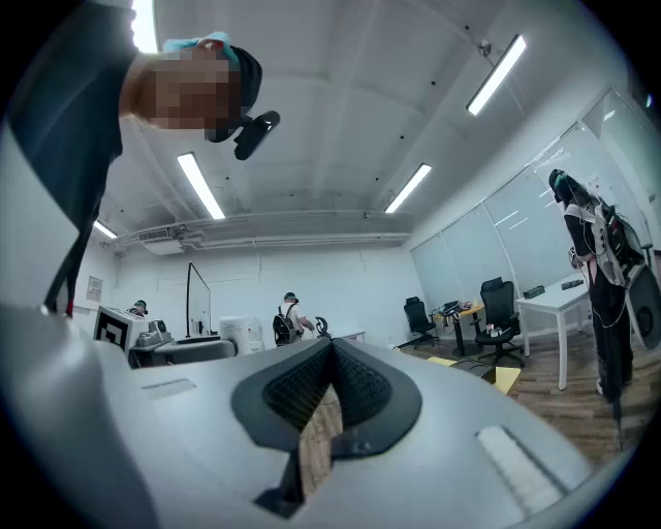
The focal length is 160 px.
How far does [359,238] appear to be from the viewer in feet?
11.01

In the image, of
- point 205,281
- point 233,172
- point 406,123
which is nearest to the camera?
point 406,123

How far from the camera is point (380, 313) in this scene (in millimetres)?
3322

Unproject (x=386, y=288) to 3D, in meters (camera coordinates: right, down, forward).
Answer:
(1.243, 0.633, 3.556)

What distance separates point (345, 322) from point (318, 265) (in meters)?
1.37

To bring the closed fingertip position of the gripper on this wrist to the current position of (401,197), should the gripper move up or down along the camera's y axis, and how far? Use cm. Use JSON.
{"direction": "up", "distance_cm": 115.1}

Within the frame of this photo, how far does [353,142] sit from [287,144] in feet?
3.50

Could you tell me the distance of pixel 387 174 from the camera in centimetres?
281.5

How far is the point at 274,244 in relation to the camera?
3002 millimetres

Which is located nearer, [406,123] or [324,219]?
[406,123]

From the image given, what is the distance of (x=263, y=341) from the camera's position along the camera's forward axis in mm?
2647

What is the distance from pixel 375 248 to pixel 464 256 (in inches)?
80.04

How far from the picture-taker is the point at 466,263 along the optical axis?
7.863ft

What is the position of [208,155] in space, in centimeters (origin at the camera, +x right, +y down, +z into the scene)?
(-201.1, -170.0, 178.1)

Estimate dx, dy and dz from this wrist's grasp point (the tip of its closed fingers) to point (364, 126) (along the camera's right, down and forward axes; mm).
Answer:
(464, -2138, 1820)

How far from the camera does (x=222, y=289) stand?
2.80 metres

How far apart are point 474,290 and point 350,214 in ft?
10.14

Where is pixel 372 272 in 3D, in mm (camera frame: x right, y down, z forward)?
(904, 242, 3634)

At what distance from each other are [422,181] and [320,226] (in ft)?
8.61

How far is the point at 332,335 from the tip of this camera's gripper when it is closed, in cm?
319.4

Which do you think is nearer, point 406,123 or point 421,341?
point 406,123

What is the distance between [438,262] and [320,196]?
2990 mm

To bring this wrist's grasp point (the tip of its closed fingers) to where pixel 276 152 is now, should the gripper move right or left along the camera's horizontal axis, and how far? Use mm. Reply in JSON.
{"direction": "left", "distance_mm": 934}

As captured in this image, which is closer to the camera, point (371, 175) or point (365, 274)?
point (371, 175)

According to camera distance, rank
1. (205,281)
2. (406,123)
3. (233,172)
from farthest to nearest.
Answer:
(205,281) > (233,172) > (406,123)

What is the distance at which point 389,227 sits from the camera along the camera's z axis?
403.9 cm

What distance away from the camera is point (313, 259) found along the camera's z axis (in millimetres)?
3455
